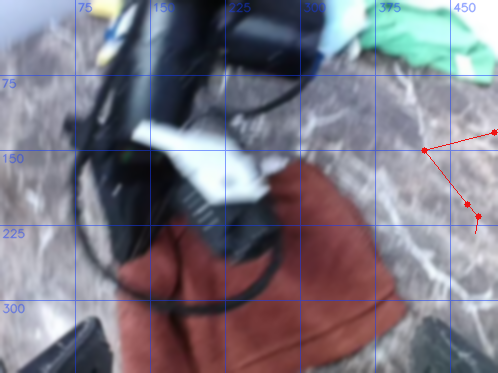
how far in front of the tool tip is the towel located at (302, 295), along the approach Around 12.2 cm.
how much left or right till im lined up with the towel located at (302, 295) 3.0 cm to the right.
